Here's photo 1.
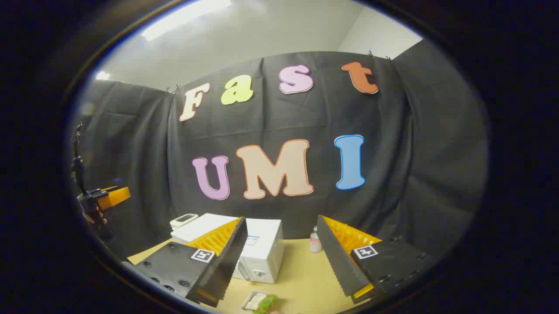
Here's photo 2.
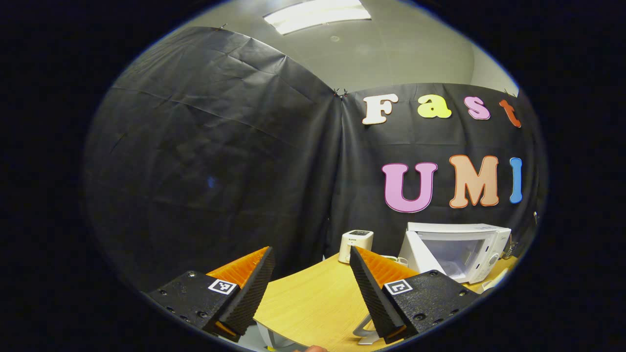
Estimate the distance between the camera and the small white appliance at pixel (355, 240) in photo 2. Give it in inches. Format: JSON {"value_in": 23.9}
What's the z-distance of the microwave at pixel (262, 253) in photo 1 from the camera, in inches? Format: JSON {"value_in": 13.3}
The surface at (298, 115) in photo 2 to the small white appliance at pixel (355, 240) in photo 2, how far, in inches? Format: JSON {"value_in": 29.6}
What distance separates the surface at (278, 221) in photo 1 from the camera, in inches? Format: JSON {"value_in": 22.2}
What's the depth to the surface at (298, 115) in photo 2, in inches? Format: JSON {"value_in": 30.2}
